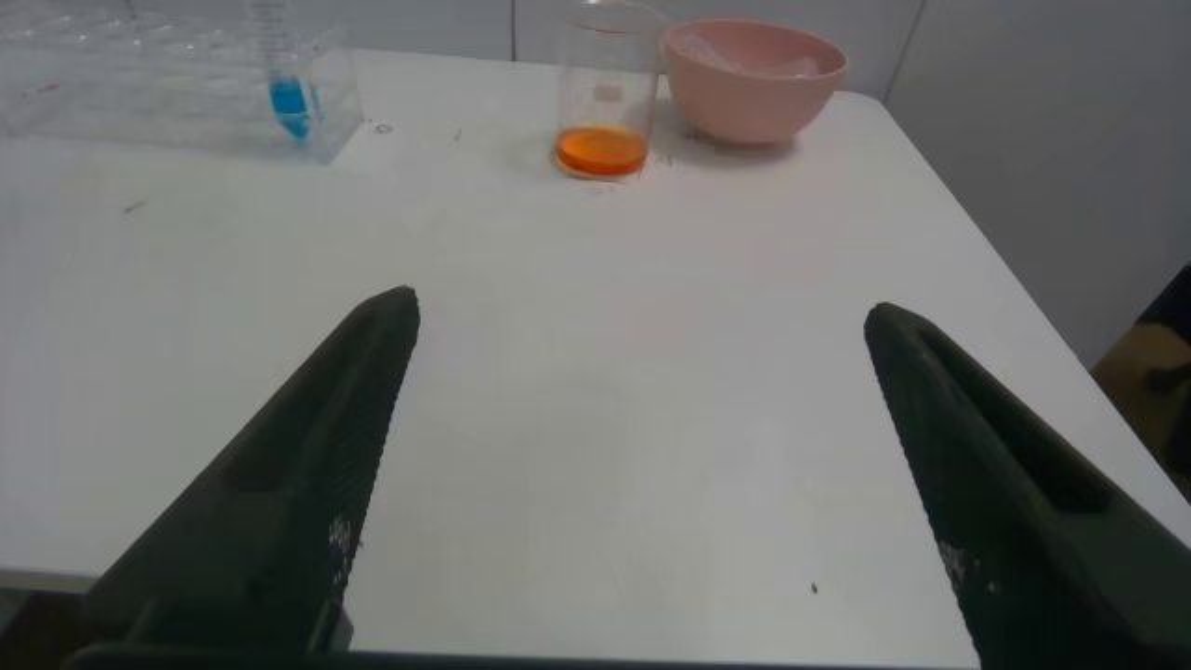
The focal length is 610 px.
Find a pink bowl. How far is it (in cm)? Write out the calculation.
Pixel: (750, 103)
Edge pixels: (670, 78), (835, 88)
Size in the image = √((835 - 670)² + (88 - 78)²) = 165 px
Actual size ≈ 12.6 cm
Depth = focal length · actual size / size in the image = 610 · 12.6 / 165 = 46.6 cm
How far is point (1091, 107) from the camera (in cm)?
62.7
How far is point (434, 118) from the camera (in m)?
0.52
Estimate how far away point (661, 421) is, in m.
0.29
